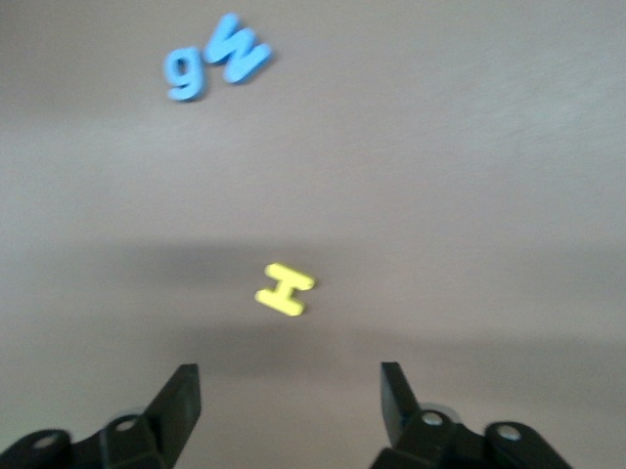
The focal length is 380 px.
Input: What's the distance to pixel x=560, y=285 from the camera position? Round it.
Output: 23 cm
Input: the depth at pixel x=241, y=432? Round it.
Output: 29 cm
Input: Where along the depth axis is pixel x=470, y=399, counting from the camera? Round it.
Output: 25 cm
